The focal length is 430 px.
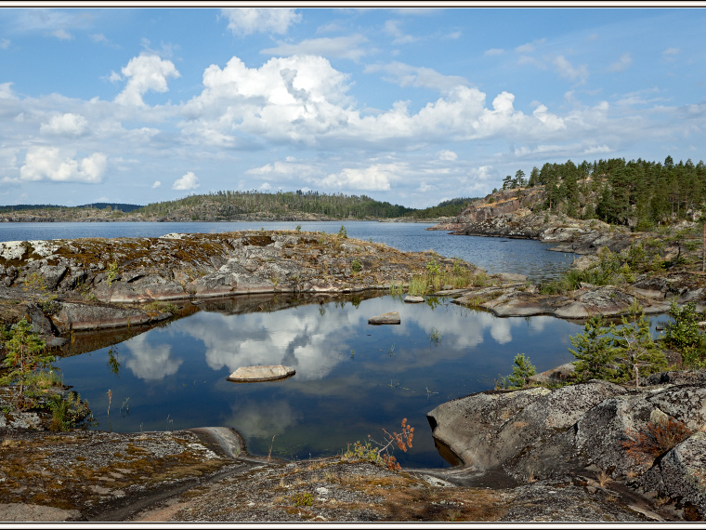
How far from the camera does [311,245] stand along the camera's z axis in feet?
206

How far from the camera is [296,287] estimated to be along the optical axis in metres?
52.3

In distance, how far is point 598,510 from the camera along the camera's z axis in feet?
28.0

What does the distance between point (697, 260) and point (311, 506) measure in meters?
59.9

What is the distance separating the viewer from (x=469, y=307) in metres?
42.7

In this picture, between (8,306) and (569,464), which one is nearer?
(569,464)

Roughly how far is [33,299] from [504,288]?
143ft

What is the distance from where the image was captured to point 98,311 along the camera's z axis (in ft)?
109

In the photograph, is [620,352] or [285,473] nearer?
[285,473]

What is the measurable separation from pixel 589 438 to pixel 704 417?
2641mm

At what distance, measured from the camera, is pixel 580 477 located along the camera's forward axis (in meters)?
10.9

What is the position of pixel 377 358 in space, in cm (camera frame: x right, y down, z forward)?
(153, 598, 2741)

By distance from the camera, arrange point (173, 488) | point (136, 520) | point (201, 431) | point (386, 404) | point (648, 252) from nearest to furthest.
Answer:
point (136, 520) → point (173, 488) → point (201, 431) → point (386, 404) → point (648, 252)

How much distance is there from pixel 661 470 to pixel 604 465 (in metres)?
1.64

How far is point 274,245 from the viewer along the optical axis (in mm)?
61681

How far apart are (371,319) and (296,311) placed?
840 cm

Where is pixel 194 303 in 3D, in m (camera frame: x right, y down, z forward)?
(-16.99, 4.13, 44.84)

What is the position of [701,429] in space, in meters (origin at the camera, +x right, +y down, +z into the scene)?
(7.96, 3.76, 10.15)

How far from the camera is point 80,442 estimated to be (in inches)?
517

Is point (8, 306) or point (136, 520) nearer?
point (136, 520)

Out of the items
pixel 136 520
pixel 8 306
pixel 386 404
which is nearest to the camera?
pixel 136 520

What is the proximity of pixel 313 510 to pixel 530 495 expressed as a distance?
4.96 metres

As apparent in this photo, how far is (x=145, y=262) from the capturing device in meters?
48.0
